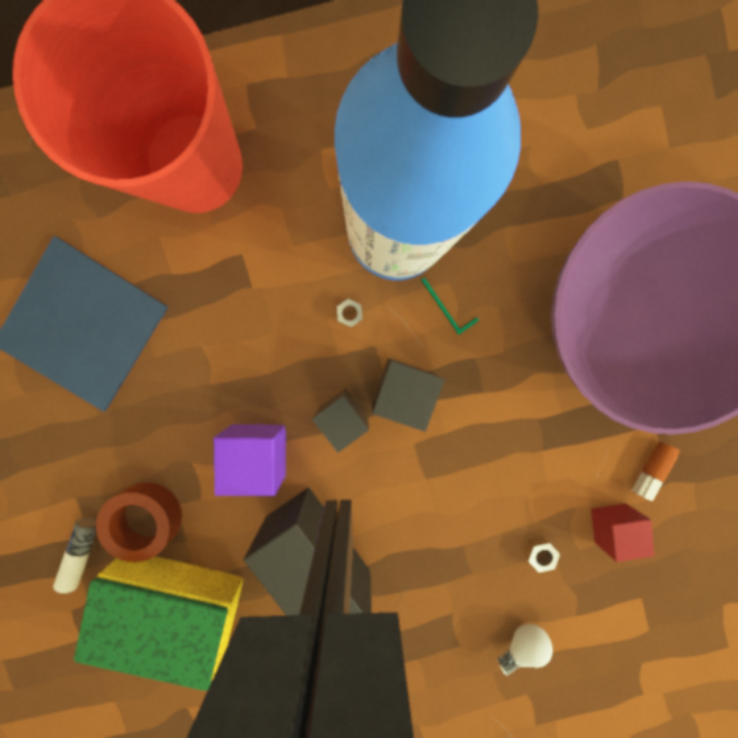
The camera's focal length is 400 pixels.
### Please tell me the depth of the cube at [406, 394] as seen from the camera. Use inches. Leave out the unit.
9.7

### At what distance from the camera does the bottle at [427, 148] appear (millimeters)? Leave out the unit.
115

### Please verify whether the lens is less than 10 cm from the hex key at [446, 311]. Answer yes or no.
No.

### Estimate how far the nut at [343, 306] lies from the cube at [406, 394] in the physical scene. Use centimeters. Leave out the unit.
7.3

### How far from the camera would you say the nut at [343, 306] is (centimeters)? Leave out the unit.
26.6

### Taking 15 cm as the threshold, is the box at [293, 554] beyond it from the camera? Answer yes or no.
Yes.

